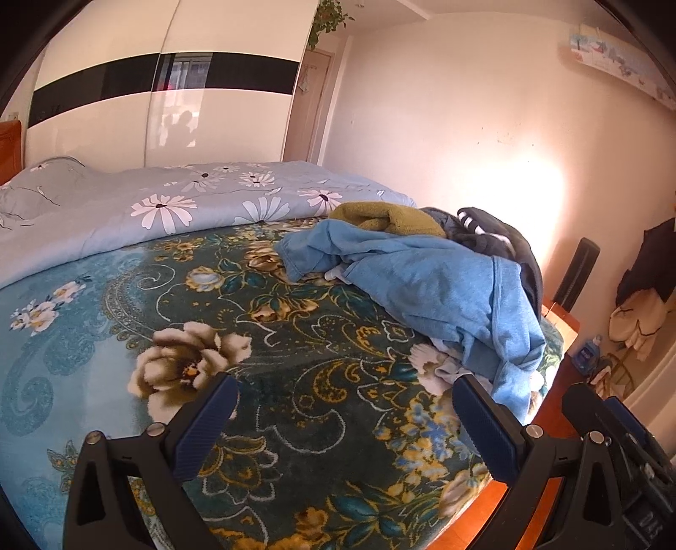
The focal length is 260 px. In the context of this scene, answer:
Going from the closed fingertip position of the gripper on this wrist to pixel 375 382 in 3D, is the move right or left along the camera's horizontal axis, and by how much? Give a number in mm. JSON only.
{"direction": "right", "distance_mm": 41}

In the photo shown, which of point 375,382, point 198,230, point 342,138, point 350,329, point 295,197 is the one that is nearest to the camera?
point 375,382

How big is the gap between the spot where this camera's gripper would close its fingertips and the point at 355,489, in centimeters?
15.3

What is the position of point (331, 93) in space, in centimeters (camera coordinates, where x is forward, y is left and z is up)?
(257.5, 13.2, 260.9)

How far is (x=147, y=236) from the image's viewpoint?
18.29 inches

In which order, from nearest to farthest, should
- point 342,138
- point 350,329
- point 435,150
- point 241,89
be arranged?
point 350,329
point 241,89
point 435,150
point 342,138

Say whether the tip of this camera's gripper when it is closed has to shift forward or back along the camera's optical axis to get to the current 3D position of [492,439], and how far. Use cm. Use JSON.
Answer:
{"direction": "back", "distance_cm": 5.8}

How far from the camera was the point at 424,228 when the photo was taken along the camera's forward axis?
1.416ft

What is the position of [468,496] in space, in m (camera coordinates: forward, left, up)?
(0.195, -0.136, -0.212)

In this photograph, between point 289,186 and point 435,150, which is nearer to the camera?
point 289,186

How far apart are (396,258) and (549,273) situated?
5.098 ft

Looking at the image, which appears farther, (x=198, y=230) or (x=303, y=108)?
(x=303, y=108)

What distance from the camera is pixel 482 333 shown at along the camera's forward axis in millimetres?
307

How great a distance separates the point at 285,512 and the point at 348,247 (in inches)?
14.46

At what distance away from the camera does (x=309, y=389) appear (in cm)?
27.6

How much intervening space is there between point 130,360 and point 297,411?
22.0 centimetres

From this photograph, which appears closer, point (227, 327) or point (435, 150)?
point (227, 327)

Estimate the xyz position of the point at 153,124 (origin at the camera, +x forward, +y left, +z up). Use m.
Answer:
(1.040, 1.188, 1.097)

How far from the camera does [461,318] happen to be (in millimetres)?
321

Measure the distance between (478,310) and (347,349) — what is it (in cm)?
18.6

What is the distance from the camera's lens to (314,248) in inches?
16.58

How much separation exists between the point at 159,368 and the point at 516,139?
205.6 centimetres

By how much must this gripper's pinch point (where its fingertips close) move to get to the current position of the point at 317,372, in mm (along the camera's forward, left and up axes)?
(166, 28, -51)

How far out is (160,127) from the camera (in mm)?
1079

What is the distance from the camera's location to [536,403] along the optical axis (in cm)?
31.5

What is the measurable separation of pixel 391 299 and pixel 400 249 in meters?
0.08

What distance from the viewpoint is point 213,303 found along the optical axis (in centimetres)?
35.8
